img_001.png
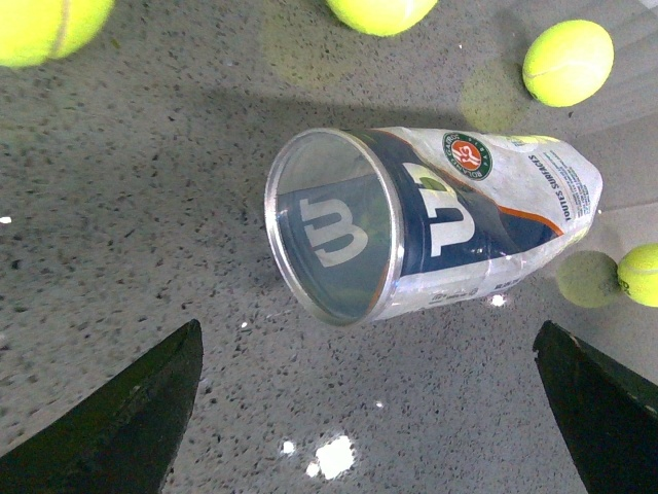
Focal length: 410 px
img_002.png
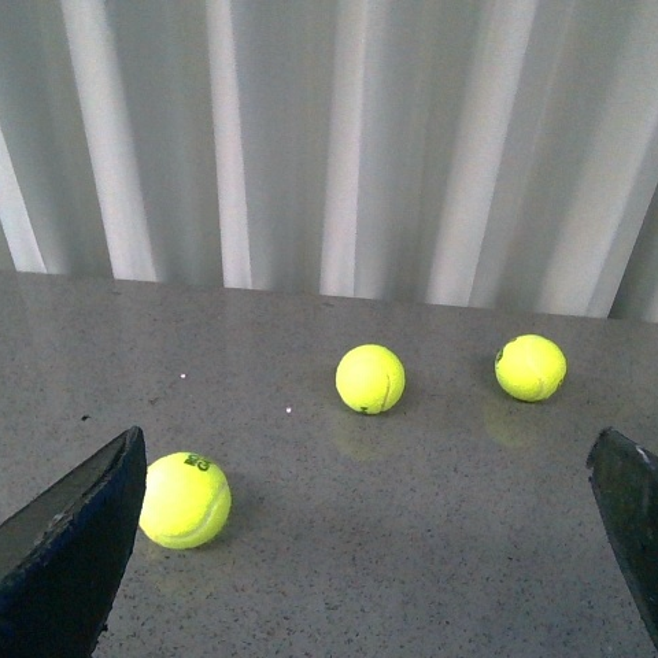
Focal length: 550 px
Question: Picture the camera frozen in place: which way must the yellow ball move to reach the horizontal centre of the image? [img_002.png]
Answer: Right

